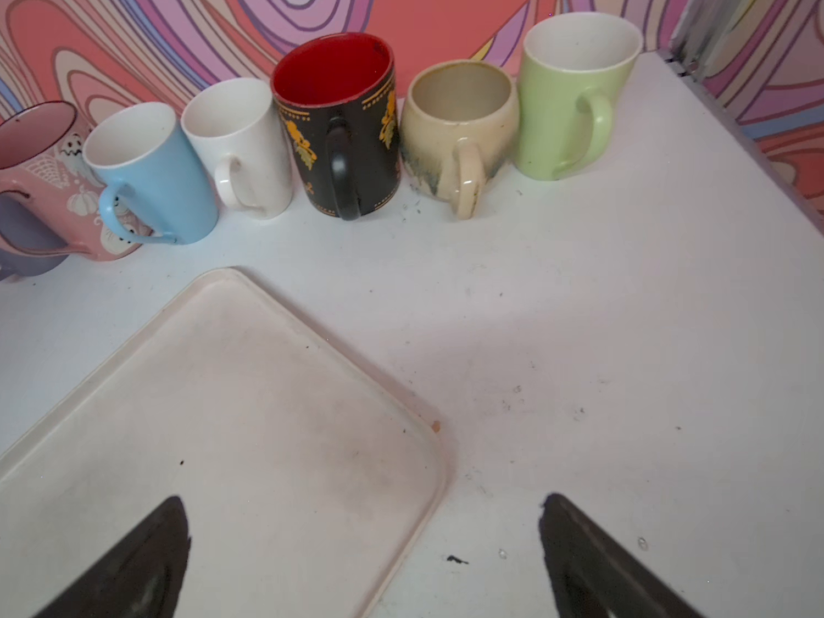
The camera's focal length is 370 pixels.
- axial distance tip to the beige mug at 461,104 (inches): 12.5
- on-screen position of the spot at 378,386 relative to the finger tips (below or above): above
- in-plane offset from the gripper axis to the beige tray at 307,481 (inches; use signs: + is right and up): -1.2, -4.9
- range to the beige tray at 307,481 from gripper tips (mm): 170
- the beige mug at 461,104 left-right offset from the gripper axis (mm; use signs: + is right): 100
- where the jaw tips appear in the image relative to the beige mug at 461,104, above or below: below
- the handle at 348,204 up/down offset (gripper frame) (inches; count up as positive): 1.0
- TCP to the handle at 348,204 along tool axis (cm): 22.4
